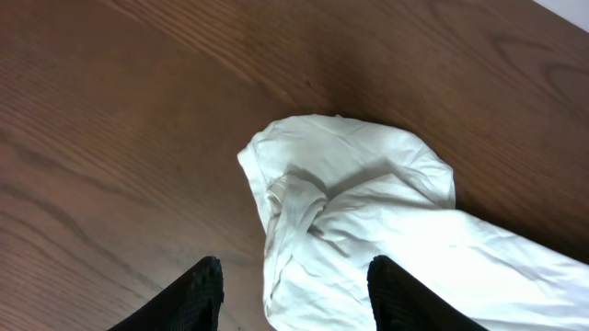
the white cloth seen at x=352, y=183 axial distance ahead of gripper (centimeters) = 23
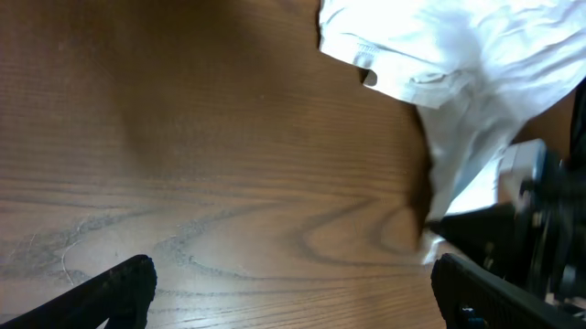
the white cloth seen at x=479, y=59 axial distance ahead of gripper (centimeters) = 35
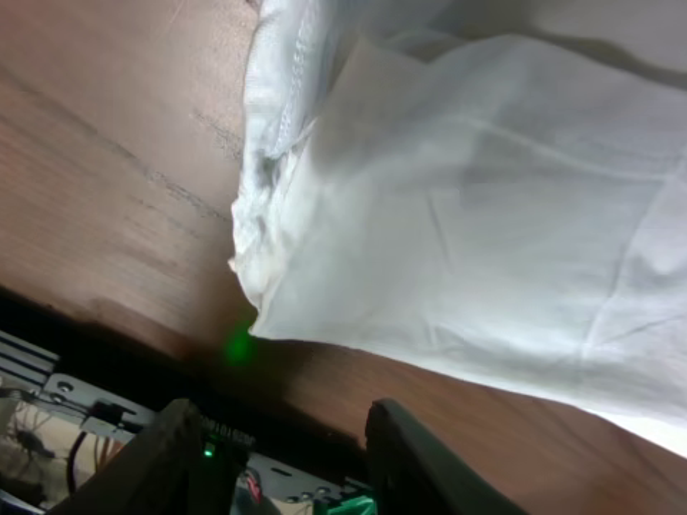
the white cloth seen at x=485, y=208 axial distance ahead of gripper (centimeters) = 8
